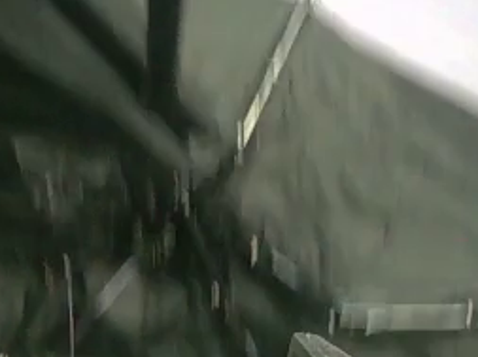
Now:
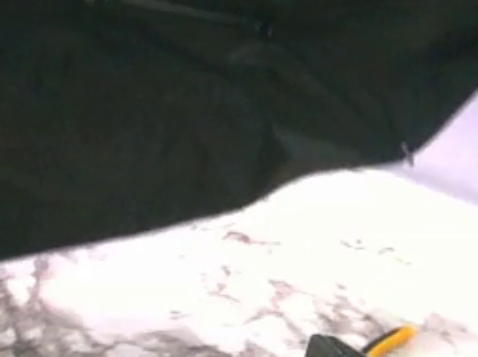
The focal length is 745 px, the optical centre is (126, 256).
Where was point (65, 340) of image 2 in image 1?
out of view
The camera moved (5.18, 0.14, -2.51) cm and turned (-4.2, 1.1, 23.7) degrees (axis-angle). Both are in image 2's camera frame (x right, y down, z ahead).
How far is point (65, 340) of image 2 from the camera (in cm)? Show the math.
Match in image 1: out of view, so can't triangulate
Depth ~ 63.4 cm
